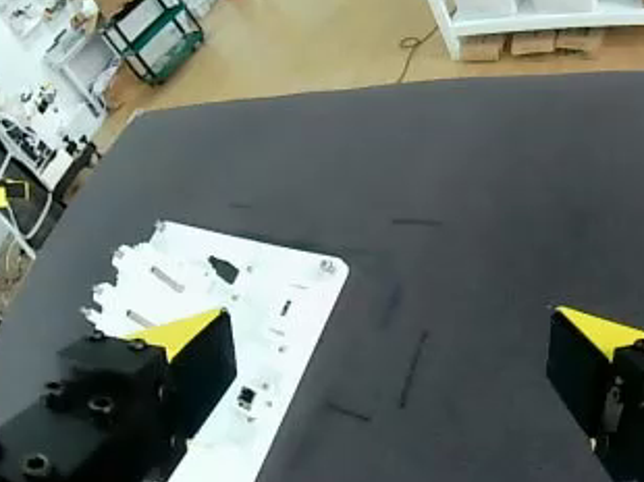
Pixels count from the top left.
| point (x=244, y=196) z distance from camera | 1.6 feet |
| point (x=543, y=88) z distance from camera | 1.2 feet |
| point (x=256, y=5) z distance from camera | 10.0 feet |
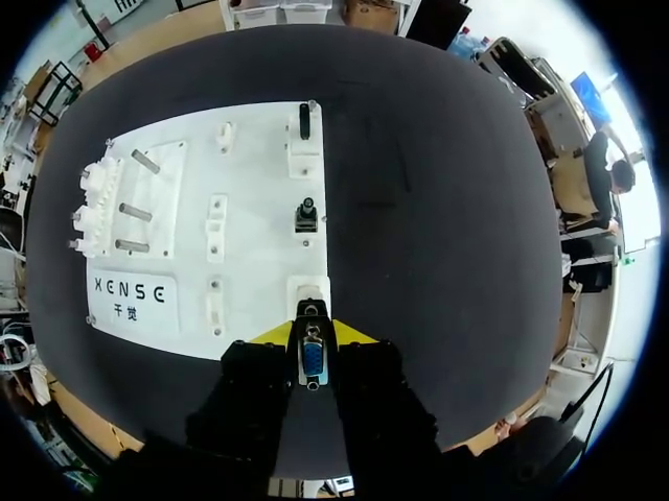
| point (x=243, y=312) z distance from camera | 0.6 feet |
| point (x=374, y=113) z distance from camera | 0.7 feet |
| point (x=415, y=187) z distance from camera | 0.7 feet |
